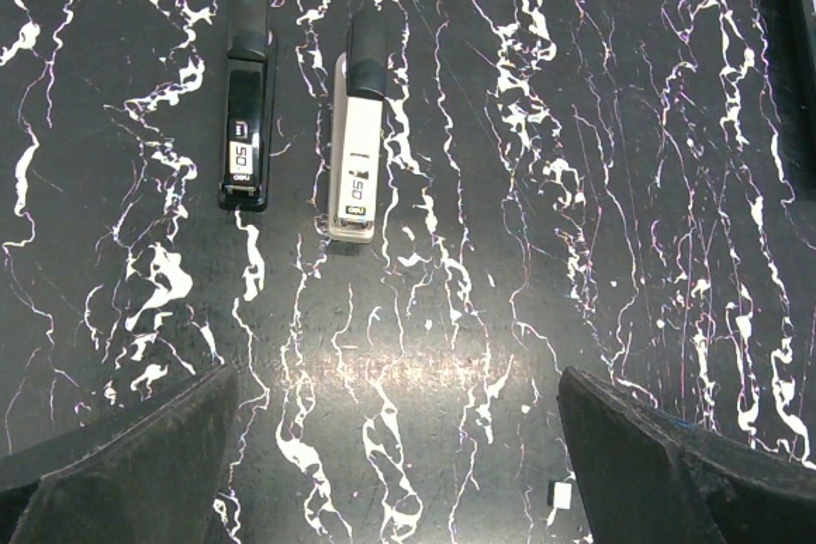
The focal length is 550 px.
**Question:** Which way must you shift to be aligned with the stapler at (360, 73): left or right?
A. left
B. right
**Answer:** A. left

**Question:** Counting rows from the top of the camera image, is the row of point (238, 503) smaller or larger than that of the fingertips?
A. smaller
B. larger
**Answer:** B. larger

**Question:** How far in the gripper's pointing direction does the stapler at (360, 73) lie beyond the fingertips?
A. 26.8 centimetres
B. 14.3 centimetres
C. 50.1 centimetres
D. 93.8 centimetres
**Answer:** A. 26.8 centimetres

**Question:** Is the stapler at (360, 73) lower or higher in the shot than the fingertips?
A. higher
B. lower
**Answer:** A. higher

